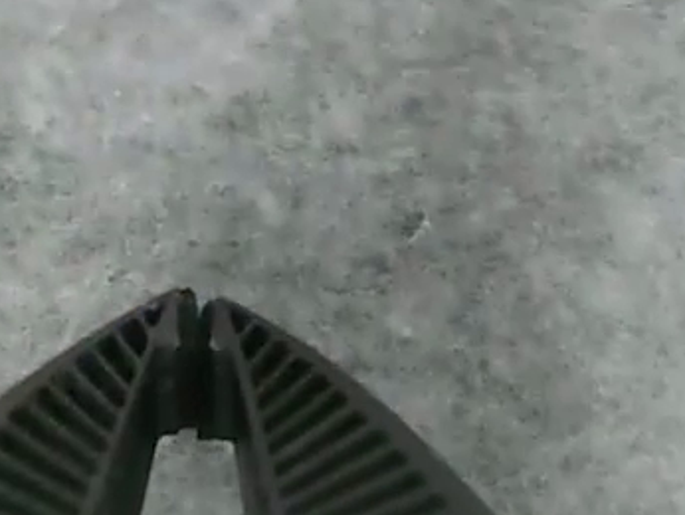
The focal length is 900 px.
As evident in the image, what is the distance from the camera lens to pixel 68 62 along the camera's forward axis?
15.6 cm

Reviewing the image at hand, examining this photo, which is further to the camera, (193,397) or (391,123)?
(391,123)

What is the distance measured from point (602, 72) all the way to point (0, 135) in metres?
0.110

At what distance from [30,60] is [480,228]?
8.6 cm

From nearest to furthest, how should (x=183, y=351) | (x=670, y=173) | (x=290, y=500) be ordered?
(x=290, y=500) < (x=183, y=351) < (x=670, y=173)

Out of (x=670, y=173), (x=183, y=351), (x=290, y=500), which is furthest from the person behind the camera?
(x=670, y=173)

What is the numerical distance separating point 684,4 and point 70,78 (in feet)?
0.381

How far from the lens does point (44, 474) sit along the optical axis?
3.66 inches

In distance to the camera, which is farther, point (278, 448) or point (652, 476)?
point (652, 476)

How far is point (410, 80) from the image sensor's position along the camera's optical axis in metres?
0.164

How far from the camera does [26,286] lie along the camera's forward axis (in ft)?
0.492

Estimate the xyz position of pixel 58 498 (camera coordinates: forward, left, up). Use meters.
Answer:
(0.089, 0.028, -0.024)

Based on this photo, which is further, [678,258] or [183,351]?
[678,258]

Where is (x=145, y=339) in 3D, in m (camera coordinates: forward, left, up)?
(0.117, 0.026, -0.011)

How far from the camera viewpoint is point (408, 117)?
16.3cm

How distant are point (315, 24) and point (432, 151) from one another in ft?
0.104

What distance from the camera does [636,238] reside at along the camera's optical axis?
0.546 feet

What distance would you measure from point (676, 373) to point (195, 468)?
0.082m

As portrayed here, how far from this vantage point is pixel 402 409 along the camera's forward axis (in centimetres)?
15.6

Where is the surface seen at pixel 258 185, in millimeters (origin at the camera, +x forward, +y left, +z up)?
(158, 15, 13)

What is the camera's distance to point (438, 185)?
0.162m

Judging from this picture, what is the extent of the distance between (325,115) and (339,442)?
0.075m

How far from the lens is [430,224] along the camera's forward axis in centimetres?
16.1
